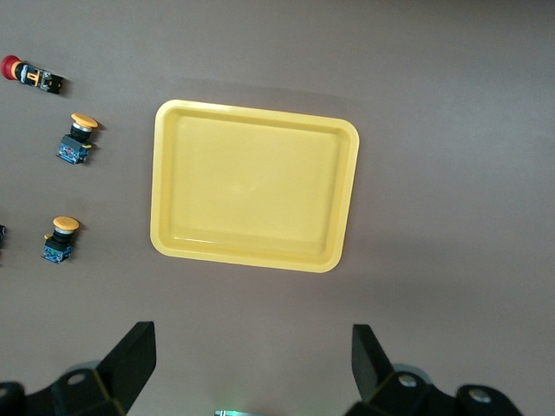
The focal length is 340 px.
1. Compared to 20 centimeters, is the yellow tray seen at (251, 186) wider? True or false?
True
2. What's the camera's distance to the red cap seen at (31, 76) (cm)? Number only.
52.4
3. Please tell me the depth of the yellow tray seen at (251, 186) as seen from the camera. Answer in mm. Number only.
592
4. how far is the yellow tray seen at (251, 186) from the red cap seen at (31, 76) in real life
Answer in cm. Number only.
38.7
